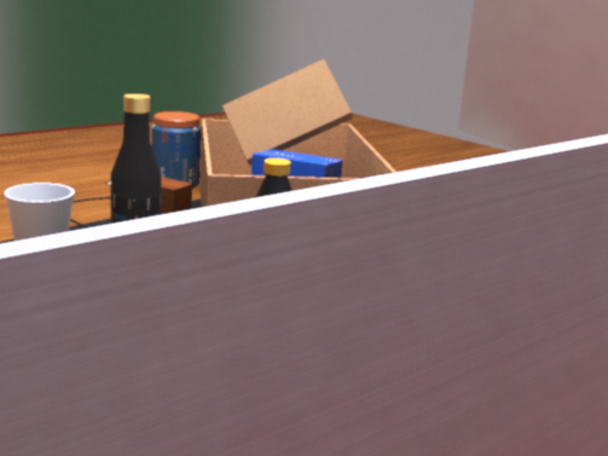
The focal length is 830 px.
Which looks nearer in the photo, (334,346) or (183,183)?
(334,346)

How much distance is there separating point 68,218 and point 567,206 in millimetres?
605

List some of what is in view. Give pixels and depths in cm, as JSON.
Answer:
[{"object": "cup", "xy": [39, 213], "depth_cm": 101.6}, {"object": "jar", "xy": [178, 145], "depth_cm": 138.8}, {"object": "box", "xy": [288, 110], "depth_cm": 127.9}]

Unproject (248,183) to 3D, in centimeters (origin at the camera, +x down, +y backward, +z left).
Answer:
(-5.8, -107.5, 7.2)

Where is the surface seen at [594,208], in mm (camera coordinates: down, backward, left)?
(-20, -853, -291)

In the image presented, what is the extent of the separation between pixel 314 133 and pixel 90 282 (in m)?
0.842

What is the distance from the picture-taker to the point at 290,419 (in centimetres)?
62.2

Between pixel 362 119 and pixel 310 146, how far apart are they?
74.8 centimetres

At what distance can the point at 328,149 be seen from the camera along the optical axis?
1.463 m

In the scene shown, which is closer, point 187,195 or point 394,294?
point 394,294

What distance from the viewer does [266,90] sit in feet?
4.244

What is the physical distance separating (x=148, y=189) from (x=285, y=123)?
14.40 inches

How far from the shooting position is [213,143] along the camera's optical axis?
1431 millimetres

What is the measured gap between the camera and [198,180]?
1.444 metres

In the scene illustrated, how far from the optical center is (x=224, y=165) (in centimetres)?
144.6

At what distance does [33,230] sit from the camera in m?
1.025

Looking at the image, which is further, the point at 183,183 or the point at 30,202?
the point at 183,183

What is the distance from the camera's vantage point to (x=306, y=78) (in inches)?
50.86
